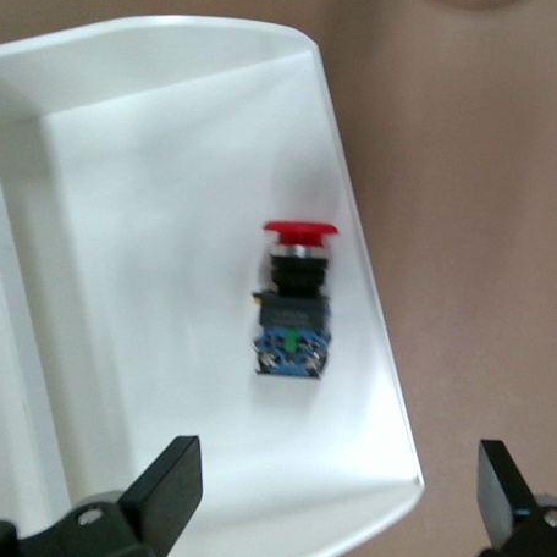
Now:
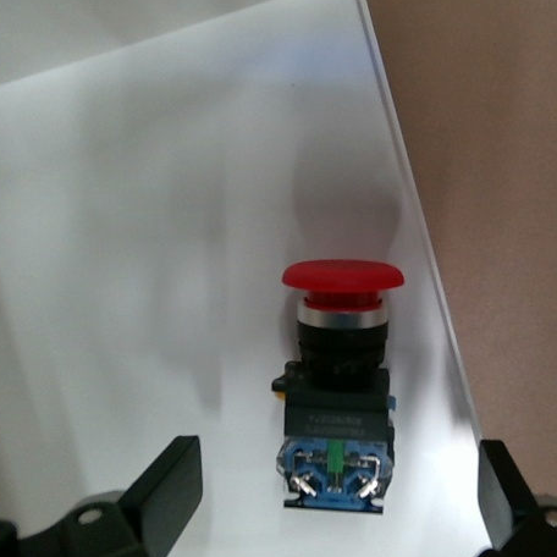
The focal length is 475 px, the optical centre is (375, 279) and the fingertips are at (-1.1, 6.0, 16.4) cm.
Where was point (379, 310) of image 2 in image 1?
[322, 249]
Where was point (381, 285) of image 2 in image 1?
[324, 232]
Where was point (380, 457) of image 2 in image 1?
[319, 341]
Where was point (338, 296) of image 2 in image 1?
[296, 237]
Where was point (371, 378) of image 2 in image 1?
[315, 290]
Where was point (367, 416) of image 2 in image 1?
[311, 313]
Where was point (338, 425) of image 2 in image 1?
[293, 318]
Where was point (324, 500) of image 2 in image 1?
[282, 369]
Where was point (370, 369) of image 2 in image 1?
[315, 284]
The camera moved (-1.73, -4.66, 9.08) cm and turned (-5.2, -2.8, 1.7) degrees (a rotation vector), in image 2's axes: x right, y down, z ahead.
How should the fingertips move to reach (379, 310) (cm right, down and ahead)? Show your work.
In image 1: (322, 249)
Lens distortion: small
Without the rotation = (322, 249) rotated by (5.2, 2.8, -1.7) degrees = (343, 207)
Shift in y = 207 - 310 = -103 px
Pixels from centre = 207 - 279 = -72 px
Depth = (focal length · move down - pixels from centre · move ahead) / shift = (475 · (-4.66) - (-72) · 9.08) / (-103) = (-2213.5 - (-653.76)) / (-103) = -1559.74 / (-103) = 15.1 cm
Right of the camera = (x - centre x) · depth / focal length = (379 - 375) · 15.1 / 475 = 0.1 cm
Down from the camera = (y - centre y) · depth / focal length = (310 - 279) · 15.1 / 475 = 1.0 cm
Offset = (right, down, depth) - fingertips = (0.1, 1.0, 15.1) - (-1.1, 6.0, 16.4) = (1.2, -5.0, -1.3) cm
Between the fingers? no
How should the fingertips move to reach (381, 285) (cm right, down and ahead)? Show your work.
In image 1: (324, 232)
Lens distortion: small
Without the rotation = (324, 232) rotated by (5.2, 2.8, -1.7) degrees = (345, 189)
Shift in y = 189 - 285 = -96 px
Pixels from centre = 189 - 279 = -90 px
Depth = (focal length · move down - pixels from centre · move ahead) / shift = (475 · (-4.66) - (-90) · 9.08) / (-96) = (-2213.5 - (-817.2)) / (-96) = -1396.3 / (-96) = 14.5 cm
Right of the camera = (x - centre x) · depth / focal length = (381 - 375) · 14.5 / 475 = 0.2 cm
Down from the camera = (y - centre y) · depth / focal length = (285 - 279) · 14.5 / 475 = 0.2 cm
Offset = (right, down, depth) - fingertips = (0.2, 0.2, 14.5) - (-1.1, 6.0, 16.4) = (1.3, -5.8, -1.9) cm
Between the fingers? no
